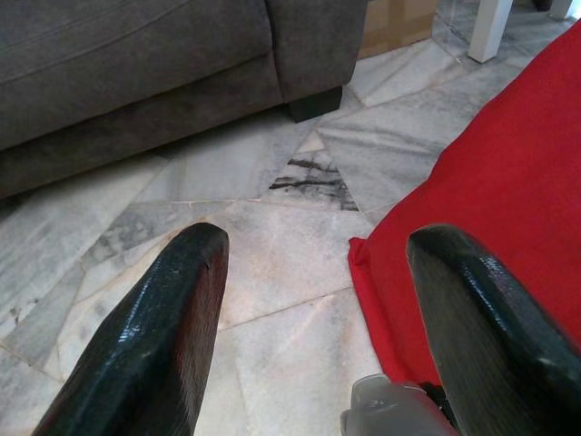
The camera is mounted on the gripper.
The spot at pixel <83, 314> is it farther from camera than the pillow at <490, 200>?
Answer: Yep.
